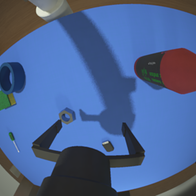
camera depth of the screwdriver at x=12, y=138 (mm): 315
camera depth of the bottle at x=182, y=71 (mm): 76
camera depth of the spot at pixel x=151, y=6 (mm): 167
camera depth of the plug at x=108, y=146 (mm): 290
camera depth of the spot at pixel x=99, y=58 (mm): 225
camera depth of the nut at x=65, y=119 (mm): 267
